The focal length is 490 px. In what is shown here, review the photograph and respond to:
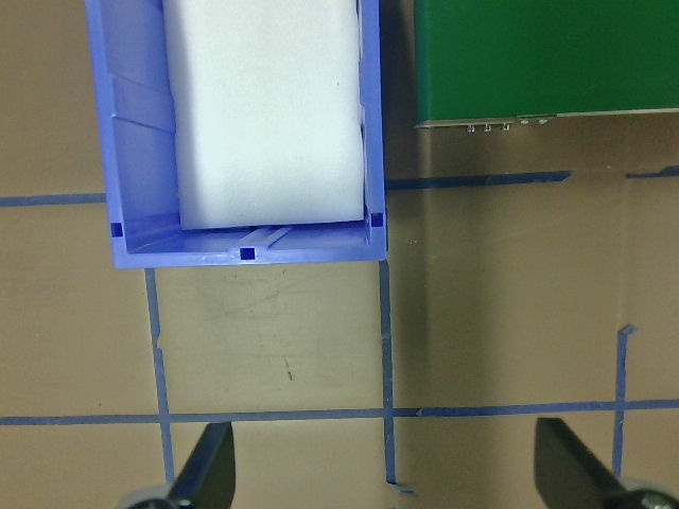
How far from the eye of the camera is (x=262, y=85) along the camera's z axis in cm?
43.5

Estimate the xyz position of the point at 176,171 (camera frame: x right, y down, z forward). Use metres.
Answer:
(-0.152, -0.076, 0.446)

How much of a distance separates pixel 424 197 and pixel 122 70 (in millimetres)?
277

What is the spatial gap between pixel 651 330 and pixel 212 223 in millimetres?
437

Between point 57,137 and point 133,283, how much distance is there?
0.160 metres

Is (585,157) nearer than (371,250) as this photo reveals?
No

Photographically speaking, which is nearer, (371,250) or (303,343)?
(371,250)

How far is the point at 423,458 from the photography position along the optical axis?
0.515m

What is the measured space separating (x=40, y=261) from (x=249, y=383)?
0.247 m

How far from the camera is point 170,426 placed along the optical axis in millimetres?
523

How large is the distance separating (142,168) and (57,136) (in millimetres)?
158

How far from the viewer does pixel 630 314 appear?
48.0 centimetres

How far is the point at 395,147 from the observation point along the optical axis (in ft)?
1.524

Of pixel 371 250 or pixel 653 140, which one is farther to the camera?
pixel 653 140

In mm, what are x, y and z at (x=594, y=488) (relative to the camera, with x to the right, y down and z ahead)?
(55, 51, 108)

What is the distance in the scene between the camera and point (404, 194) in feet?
1.546

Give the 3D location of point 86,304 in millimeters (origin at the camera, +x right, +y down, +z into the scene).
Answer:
(-265, 51, 505)

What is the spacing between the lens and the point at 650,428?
1.636ft

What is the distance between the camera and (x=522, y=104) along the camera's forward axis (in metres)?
0.395

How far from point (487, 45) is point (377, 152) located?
139 millimetres

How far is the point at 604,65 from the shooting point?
1.275 feet
